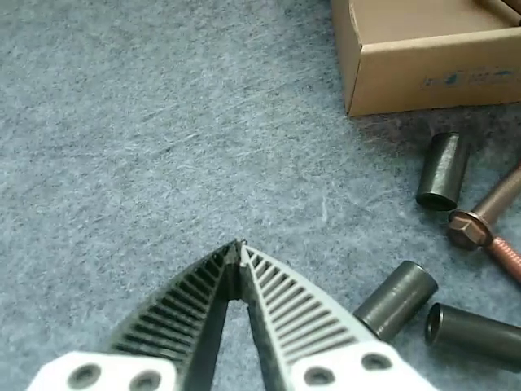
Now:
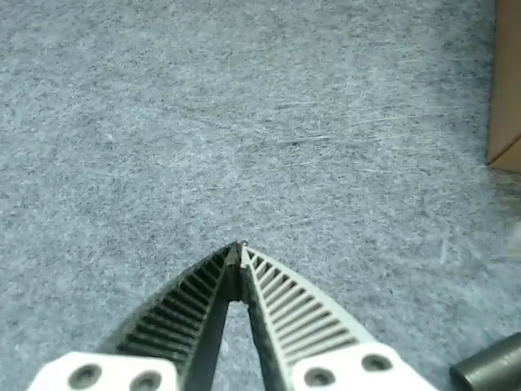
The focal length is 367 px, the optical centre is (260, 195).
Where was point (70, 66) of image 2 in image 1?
out of view
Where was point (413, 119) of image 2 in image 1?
[272, 92]
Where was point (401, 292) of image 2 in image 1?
[298, 260]
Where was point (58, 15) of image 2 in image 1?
out of view
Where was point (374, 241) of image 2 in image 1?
[262, 220]
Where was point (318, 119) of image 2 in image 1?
[184, 119]
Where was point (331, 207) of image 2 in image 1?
[216, 200]
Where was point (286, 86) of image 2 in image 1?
[147, 96]
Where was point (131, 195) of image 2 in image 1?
[17, 252]
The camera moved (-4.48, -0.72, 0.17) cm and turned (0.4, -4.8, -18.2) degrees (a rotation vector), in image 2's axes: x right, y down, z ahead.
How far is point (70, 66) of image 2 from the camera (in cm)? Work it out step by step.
In image 1: out of view, so can't triangulate
Depth ≈ 25.3 cm
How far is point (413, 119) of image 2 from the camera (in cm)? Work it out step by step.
In image 1: (272, 92)
Lens distortion: small
Corrected for the turn = (272, 92) rotated by (-0.4, 4.8, 18.2) degrees = (334, 108)
Parallax in x = 334 - 413 = -79 px
Pixels from centre = 334 - 260 = 74 px
Depth = (focal length * move right - pixels from centre * move ahead) / parallax = (367 * (-4.48) - 74 * 0.17) / (-79) = (-1644.16 - 12.58) / (-79) = -1656.74 / (-79) = 21.0 cm
